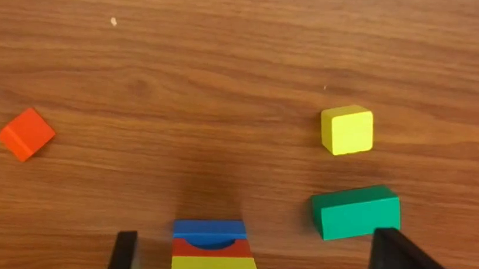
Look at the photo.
The Euclidean distance from the yellow cube at (x=346, y=120) to the green block at (x=356, y=210) measures 7 centimeters.
The breadth of the green block at (x=356, y=210) is about 4 centimeters.
